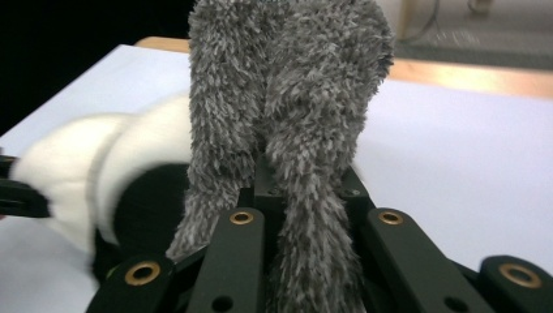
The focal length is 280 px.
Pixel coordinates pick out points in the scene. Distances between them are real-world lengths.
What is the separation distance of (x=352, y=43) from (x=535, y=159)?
25.2 cm

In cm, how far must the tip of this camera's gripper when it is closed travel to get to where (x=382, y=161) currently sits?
18.4

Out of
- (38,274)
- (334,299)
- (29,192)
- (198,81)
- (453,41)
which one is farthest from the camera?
(453,41)

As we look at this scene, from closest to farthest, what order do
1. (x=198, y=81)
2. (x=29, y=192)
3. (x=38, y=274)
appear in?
(x=198, y=81) → (x=29, y=192) → (x=38, y=274)

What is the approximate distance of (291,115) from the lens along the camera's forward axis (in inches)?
3.42

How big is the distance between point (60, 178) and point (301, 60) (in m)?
0.186

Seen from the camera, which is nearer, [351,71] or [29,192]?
[351,71]

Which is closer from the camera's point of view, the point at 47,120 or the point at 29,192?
the point at 29,192

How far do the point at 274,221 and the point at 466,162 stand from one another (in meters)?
0.242

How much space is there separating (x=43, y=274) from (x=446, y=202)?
0.374 metres

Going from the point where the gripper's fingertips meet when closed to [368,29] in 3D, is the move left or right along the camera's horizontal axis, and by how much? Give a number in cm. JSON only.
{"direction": "right", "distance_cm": 2.0}

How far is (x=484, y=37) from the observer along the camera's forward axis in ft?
4.365

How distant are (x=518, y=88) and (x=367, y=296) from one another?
1.174ft

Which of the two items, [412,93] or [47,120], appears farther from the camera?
[47,120]

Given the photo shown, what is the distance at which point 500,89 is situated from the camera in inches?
12.27

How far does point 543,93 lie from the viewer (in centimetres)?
29.4

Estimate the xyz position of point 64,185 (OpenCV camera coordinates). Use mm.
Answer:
(-140, 19, 187)

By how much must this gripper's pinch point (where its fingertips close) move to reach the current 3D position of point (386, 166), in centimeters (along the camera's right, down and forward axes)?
(9.6, 0.0, 15.3)

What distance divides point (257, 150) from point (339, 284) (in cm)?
5.0

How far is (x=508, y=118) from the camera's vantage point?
271 millimetres

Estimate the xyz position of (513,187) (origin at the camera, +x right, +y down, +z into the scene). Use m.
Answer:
(0.194, 0.024, 0.229)

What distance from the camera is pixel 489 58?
1247mm

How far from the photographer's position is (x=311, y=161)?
81mm

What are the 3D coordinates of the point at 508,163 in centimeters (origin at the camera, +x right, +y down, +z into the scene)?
(20.1, 0.6, 24.2)

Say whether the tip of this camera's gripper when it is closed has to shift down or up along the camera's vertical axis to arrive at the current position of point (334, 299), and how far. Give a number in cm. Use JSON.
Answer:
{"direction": "down", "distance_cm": 2.6}

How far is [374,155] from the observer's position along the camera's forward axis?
276mm

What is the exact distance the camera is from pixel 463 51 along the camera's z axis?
1312mm
